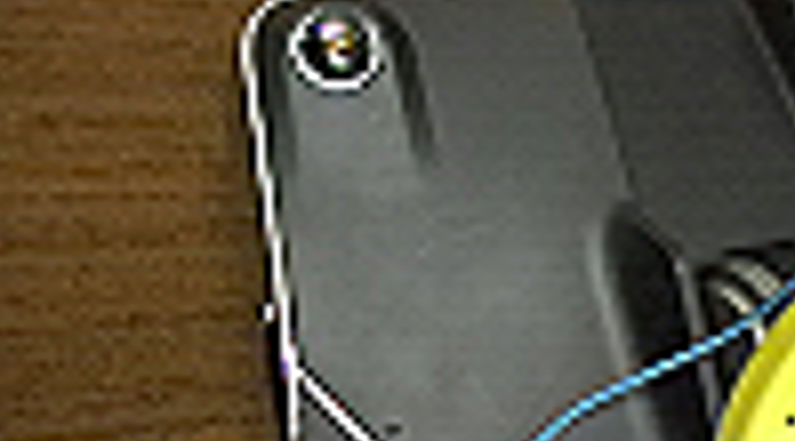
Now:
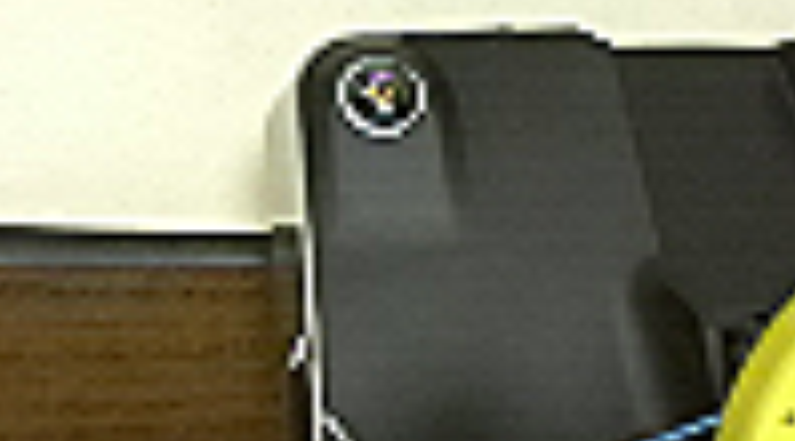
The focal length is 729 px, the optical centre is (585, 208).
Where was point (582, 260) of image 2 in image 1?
[551, 205]
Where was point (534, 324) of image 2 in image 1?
[506, 271]
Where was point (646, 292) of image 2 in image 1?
[620, 237]
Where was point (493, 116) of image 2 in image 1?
[454, 65]
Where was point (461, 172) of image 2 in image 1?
[424, 123]
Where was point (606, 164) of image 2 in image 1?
[571, 108]
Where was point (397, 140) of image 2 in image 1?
[356, 92]
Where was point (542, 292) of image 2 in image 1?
[512, 239]
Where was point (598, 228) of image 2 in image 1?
[566, 173]
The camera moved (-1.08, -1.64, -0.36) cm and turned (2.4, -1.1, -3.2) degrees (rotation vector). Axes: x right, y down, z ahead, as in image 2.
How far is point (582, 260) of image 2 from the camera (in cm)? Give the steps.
Match in image 1: (551, 205)
Lens distortion: small
Without the rotation = (551, 205) rotated by (-2.4, 1.1, 3.2) degrees = (564, 234)
Disparity in y = 234 - 260 = -26 px
Pixels from centre = 234 - 208 = 26 px
Depth = (focal length × move down - pixels from centre × move ahead) / disparity = (729 × (-1.64) - 26 × (-0.36)) / (-26) = (-1195.56 - (-9.36)) / (-26) = -1186.2 / (-26) = 45.6 cm
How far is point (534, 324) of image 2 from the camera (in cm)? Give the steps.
Match in image 1: (506, 271)
Lens distortion: small
Without the rotation = (506, 271) rotated by (-2.4, 1.1, 3.2) degrees = (516, 298)
Disparity in y = 298 - 324 = -26 px
Pixels from centre = 298 - 208 = 90 px
Depth = (focal length × move down - pixels from centre × move ahead) / disparity = (729 × (-1.64) - 90 × (-0.36)) / (-26) = (-1195.56 - (-32.4)) / (-26) = -1163.16 / (-26) = 44.7 cm
